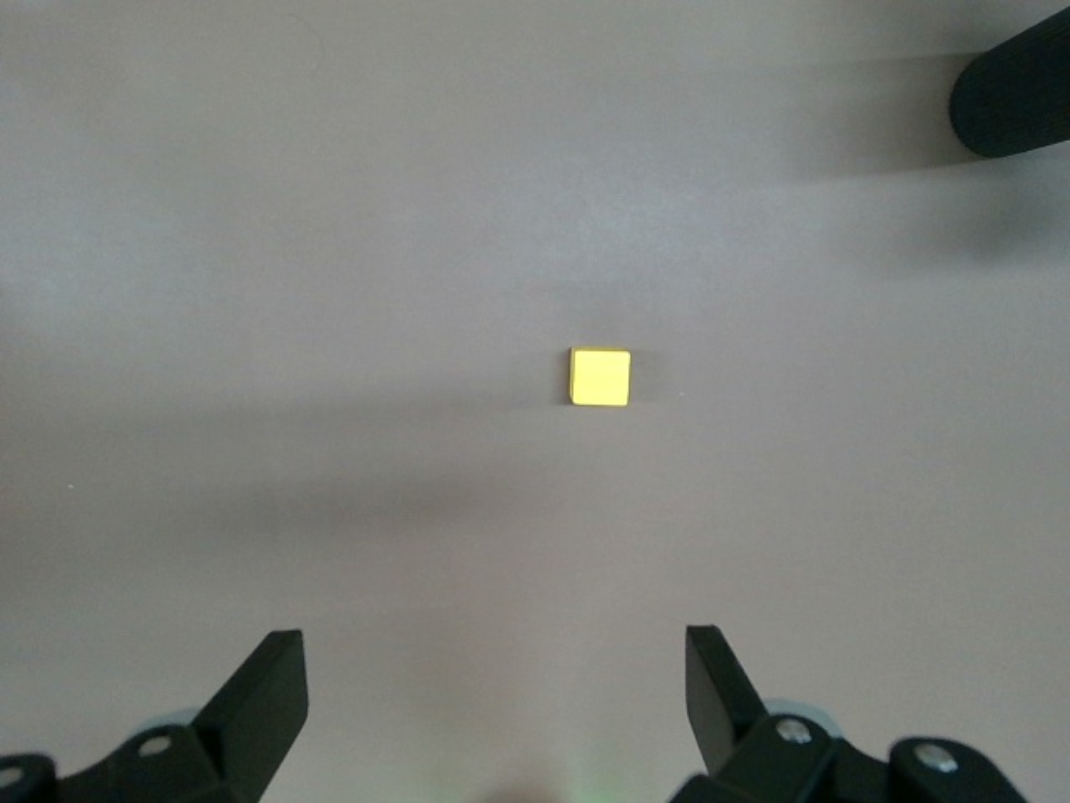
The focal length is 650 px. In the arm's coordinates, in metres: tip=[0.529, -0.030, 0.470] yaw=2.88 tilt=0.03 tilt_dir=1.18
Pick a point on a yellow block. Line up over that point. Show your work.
Yellow block: at (599, 377)
Going straight down, the gripper lands at: (525, 392)
Gap right in the image ≈ 0.068 m
Gap up in the image ≈ 0.019 m
Image right, in the arm's axes = (cos(yaw), sin(yaw)) = (cos(2.88), sin(2.88)) = (-0.966, 0.259)
Image up, in the arm's axes = (-sin(yaw), cos(yaw)) = (-0.259, -0.966)
Move = gap right · image right + gap up · image up = 0.068 · (-0.966, 0.259) + 0.019 · (-0.259, -0.966) = (-0.071, -0.001) m
Goal = tip + move = (0.529, -0.030) + (-0.071, -0.001) = (0.458, -0.031) m
Length of the move = √((-0.071)² + (-0.001)²) = 0.071 m
Lined up already (within 0.02 m)? 0.071 ≥ 0.02, so no
